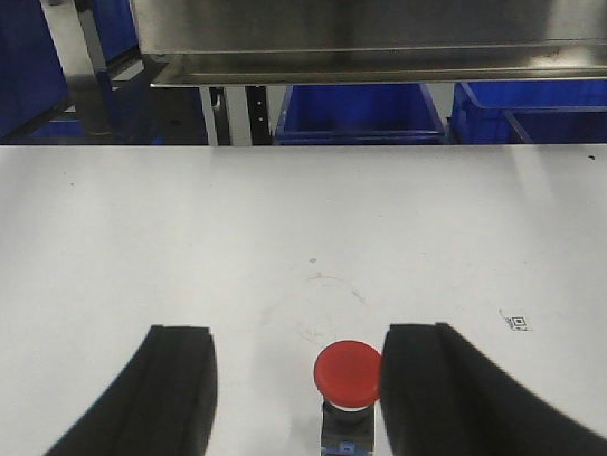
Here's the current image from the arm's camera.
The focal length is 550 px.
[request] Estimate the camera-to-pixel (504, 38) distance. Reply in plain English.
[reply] Seen from the camera, pixel (504, 38) lies at a depth of 47.8 centimetres.
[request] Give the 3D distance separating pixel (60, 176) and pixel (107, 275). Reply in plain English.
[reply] distance from pixel (60, 176) to pixel (107, 275) is roughly 15.7 centimetres
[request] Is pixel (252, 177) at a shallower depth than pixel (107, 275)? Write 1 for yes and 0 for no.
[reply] 0
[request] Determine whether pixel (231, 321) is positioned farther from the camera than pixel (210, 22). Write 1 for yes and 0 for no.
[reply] 0
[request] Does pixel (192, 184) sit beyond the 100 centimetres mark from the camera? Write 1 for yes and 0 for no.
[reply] 0
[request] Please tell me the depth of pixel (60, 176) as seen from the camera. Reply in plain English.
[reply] Along the camera's viewing axis, pixel (60, 176) is 53.5 centimetres out.
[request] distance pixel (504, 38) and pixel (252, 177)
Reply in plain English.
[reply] The straight-line distance between pixel (504, 38) and pixel (252, 177) is 25.5 centimetres.
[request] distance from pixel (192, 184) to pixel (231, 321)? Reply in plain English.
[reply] Measured point to point, pixel (192, 184) and pixel (231, 321) are 16.6 centimetres apart.
